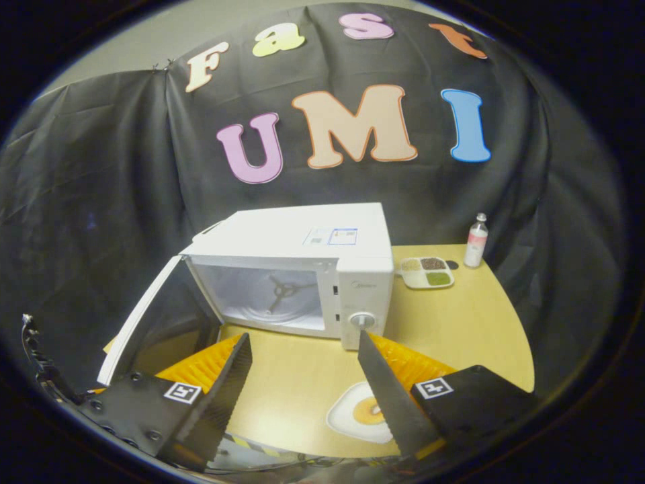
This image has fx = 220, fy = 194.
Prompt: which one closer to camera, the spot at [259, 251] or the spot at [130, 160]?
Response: spot at [259, 251]

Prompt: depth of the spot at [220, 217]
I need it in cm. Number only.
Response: 91.0

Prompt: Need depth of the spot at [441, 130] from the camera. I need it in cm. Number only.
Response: 51.2

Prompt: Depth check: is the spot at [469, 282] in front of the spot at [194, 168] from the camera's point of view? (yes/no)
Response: yes

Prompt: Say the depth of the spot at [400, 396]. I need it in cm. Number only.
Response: 6.6

